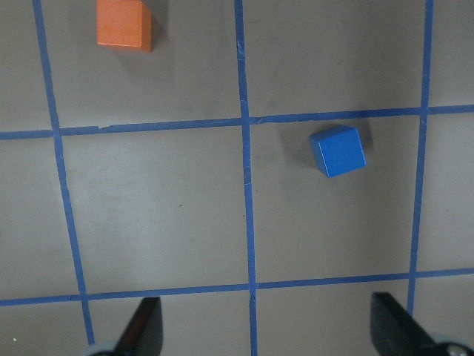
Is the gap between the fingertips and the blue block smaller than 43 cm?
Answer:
yes
